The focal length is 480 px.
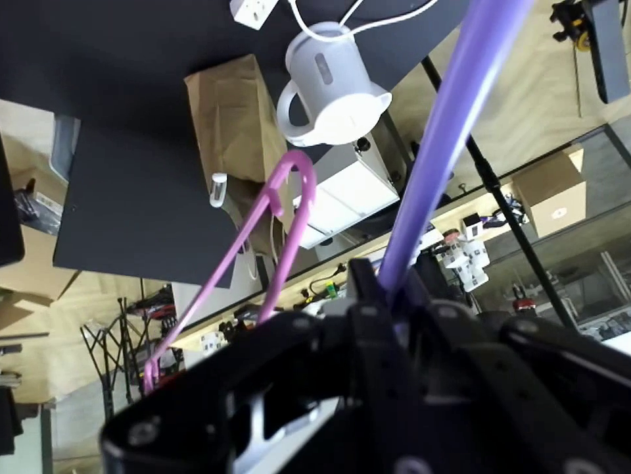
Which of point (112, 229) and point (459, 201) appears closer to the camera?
point (112, 229)

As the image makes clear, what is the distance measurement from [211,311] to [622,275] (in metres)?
3.726

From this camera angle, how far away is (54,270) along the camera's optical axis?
197.1 centimetres

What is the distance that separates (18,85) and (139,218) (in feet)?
1.072

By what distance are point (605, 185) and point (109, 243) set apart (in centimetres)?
407.3

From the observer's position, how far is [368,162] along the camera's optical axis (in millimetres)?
1750

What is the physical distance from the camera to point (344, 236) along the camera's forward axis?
2312 millimetres

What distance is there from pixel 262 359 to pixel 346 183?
1.652 m

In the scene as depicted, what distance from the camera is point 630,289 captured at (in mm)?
4379

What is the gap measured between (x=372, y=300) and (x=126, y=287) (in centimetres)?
318.9

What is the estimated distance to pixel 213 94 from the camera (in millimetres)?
822

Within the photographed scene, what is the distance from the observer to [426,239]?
2.046m

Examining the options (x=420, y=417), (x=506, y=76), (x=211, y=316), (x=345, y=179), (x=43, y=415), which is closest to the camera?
(x=420, y=417)

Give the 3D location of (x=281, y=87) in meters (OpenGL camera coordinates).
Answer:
(-0.070, 0.304, -0.982)

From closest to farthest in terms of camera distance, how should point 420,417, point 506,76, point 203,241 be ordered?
point 420,417
point 203,241
point 506,76

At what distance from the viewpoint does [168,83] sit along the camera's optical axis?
0.888m

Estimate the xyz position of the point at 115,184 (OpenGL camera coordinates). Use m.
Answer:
(-0.408, 0.108, -0.965)

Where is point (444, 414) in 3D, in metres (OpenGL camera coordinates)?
(0.025, -0.034, -0.094)

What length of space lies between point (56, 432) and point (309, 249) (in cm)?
357.5

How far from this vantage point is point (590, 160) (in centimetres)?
353.8

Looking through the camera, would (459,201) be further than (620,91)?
Yes

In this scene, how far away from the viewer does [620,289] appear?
14.482 ft

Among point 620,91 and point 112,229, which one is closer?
point 620,91
